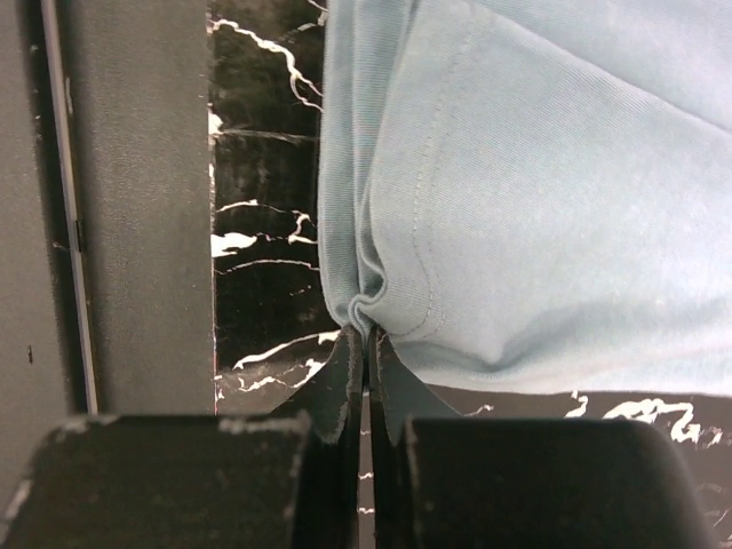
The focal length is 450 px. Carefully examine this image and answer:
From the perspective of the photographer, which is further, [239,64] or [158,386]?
[158,386]

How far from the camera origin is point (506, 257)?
0.152 metres

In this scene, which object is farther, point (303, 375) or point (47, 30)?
point (303, 375)

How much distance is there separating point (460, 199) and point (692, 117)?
9.3cm

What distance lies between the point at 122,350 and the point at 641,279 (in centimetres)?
18.4

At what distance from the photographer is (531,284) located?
0.514 ft

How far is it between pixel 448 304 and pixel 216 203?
0.262 feet

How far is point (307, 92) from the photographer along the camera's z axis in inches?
5.26

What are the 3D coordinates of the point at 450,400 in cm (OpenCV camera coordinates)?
(3.2, 4.9, 18.2)

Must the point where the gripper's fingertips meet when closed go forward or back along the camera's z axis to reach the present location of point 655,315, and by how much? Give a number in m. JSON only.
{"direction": "forward", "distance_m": 0.024}

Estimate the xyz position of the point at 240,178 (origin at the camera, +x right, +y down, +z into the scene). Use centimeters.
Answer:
(-3.9, -3.0, 13.6)

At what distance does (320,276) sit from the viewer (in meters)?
0.152

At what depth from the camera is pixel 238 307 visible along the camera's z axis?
147mm

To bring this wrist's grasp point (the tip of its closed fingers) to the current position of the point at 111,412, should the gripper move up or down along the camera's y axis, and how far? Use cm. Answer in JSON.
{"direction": "down", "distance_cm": 2.5}

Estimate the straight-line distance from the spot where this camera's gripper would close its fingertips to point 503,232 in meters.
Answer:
0.058

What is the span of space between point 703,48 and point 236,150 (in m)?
0.161

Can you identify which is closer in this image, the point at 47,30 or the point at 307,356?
the point at 47,30

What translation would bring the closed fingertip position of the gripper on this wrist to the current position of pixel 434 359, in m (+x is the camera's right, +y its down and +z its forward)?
(0.023, 0.008, 0.003)

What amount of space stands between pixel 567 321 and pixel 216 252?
125 millimetres

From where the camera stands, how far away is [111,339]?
14.0 cm

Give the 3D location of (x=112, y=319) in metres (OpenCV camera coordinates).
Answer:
(-0.080, 0.013, 0.138)

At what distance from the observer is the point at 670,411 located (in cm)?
22.5

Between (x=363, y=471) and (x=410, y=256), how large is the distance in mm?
75

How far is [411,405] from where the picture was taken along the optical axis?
0.276ft

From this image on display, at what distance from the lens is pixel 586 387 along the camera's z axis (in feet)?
0.622
